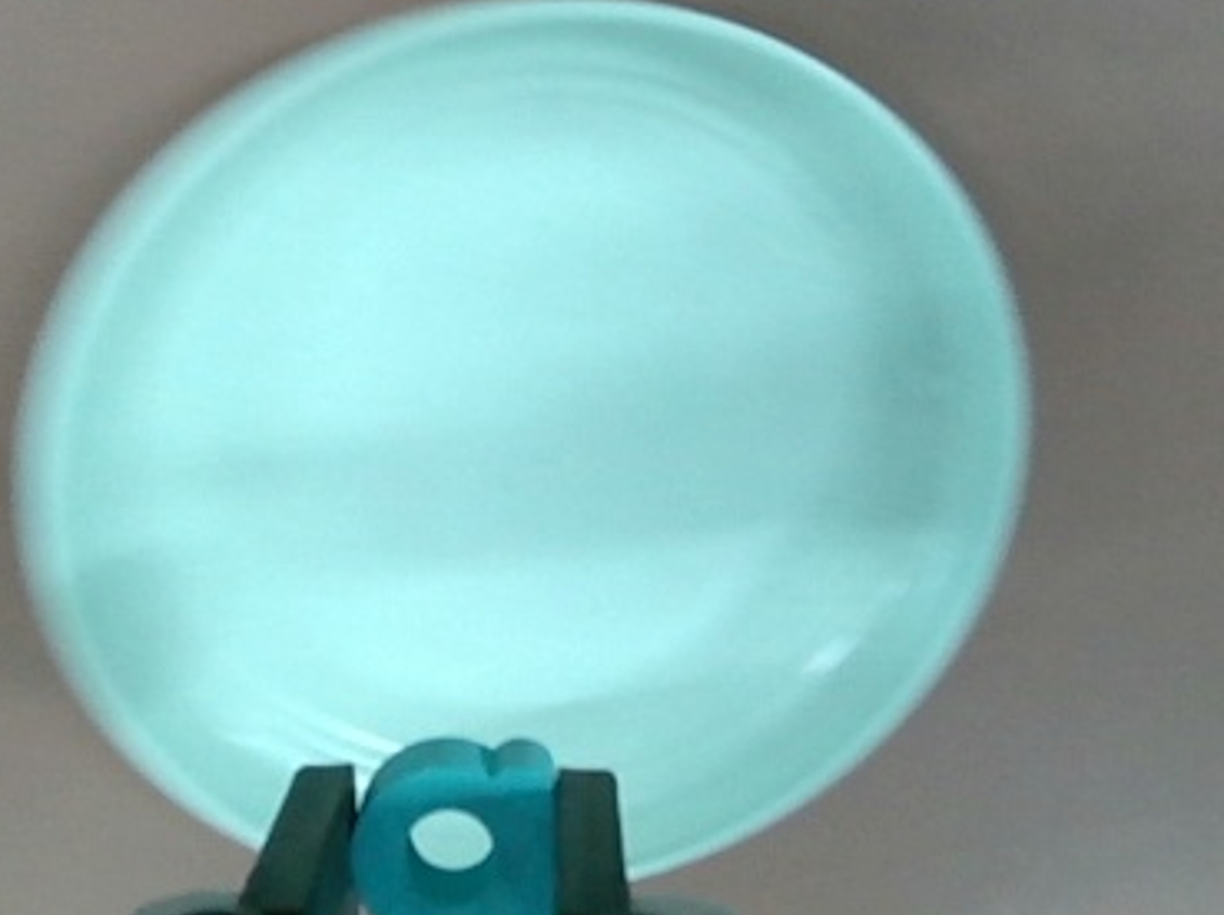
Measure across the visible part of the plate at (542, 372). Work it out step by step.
Physical size ≈ 19.8 cm
Opposite edges: (28, 389), (1023, 466)
Size in pixels = √((1023 - 28)² + (466 - 389)²) = 998 px
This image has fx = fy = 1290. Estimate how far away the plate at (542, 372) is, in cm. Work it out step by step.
Depth = focal length · physical size / size in pixels = 1290 · 19.8 / 998 = 25.6 cm
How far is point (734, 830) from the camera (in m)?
0.296
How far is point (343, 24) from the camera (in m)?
0.236
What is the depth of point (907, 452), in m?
0.281
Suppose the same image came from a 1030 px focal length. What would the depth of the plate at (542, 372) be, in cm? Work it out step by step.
Depth = focal length · physical size / size in pixels = 1030 · 19.8 / 998 = 20.4 cm
